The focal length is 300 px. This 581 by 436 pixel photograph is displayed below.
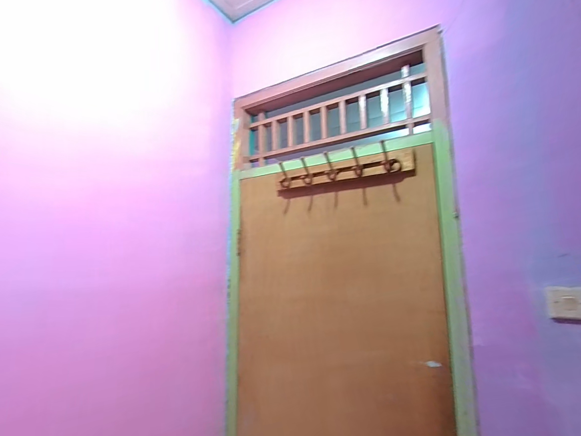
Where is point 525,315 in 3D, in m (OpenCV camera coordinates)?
(0.668, 0.277, 0.859)

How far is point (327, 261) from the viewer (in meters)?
1.11

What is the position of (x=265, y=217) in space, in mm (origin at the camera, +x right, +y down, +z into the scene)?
(-107, -1, 1274)

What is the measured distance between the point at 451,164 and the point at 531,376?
2.039ft

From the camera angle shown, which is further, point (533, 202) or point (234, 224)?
point (234, 224)

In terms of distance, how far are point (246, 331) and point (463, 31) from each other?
1351 millimetres

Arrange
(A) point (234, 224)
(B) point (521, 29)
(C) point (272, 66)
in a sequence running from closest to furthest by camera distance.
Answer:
(B) point (521, 29), (A) point (234, 224), (C) point (272, 66)

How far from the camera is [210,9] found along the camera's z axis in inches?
56.04

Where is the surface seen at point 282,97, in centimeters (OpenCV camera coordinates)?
(-3.9, -54.4, 136.7)

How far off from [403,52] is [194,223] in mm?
1035

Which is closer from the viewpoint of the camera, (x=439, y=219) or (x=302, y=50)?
(x=439, y=219)

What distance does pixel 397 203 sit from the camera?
1012 millimetres

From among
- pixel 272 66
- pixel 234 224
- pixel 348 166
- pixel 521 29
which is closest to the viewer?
pixel 521 29

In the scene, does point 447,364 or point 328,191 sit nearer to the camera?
point 447,364

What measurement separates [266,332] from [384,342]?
48.2 cm

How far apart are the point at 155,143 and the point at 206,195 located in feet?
0.93

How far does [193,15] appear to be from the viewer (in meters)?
1.42

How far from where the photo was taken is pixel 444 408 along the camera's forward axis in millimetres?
866

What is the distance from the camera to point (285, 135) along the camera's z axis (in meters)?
1.36

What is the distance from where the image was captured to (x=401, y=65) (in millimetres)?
1107

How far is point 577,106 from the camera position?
0.58 m

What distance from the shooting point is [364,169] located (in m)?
1.05

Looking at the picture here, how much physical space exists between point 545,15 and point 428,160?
417 millimetres
